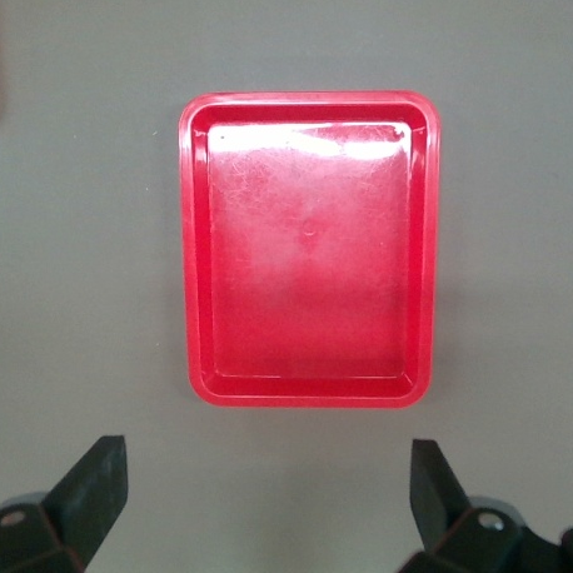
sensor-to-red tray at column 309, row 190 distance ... 52.2 centimetres
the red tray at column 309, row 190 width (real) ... 26.1 centimetres
